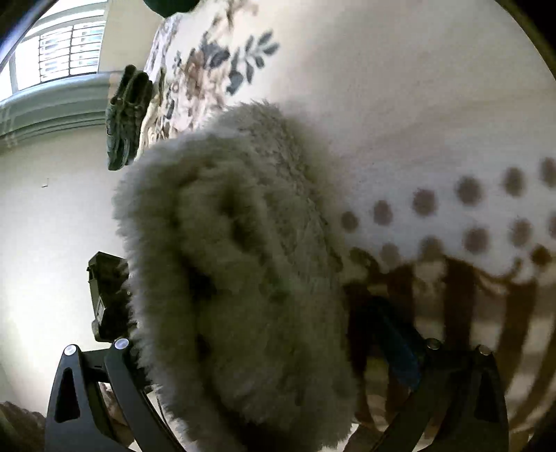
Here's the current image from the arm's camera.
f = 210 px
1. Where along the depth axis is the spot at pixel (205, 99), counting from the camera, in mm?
Approx. 182 millimeters
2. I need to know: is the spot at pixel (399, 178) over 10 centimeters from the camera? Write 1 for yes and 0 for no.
0
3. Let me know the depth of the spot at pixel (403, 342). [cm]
Approx. 6.3 centimeters
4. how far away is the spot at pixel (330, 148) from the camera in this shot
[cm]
Approx. 8.7 centimeters
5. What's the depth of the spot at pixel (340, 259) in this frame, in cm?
Approx. 9.4 centimeters
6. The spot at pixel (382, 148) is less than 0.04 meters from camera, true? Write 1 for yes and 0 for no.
0
